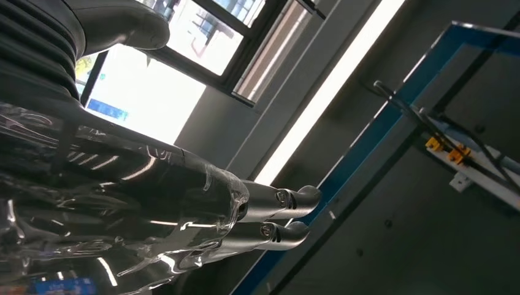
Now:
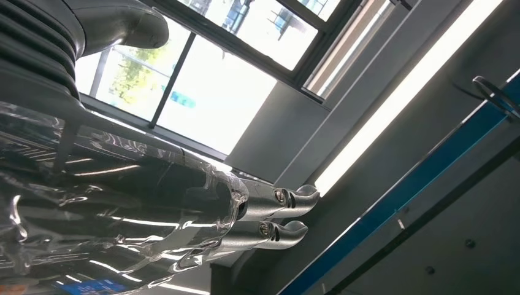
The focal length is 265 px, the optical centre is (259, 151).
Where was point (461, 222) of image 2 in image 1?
[380, 206]
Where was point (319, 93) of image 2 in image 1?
[249, 96]
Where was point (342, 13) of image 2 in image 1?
[265, 19]
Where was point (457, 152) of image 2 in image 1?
[371, 145]
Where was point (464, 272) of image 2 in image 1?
[385, 249]
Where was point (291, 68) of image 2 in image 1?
[220, 73]
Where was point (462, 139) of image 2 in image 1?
[374, 133]
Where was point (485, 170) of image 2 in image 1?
[394, 159]
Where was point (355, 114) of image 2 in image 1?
[284, 115]
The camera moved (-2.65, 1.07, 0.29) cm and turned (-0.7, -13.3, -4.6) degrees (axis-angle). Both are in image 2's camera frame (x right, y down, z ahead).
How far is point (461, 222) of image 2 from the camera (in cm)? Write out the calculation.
Same point in image 1: (380, 206)
Lens distortion: small
With the camera's turn undone = (380, 206) rotated by (0.7, 13.3, 4.6) degrees = (458, 224)
Parallax in x = 458 − 461 = -3 px, too small to triangulate
Estimated depth ≈ 197.1 cm
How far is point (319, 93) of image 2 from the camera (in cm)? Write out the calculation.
Same point in image 1: (249, 96)
Lens distortion: small
With the camera's turn undone = (249, 96) rotated by (0.7, 13.3, 4.6) degrees = (316, 93)
Parallax in x = 316 − 319 = -3 px, too small to triangulate
Estimated depth ≈ 276.4 cm
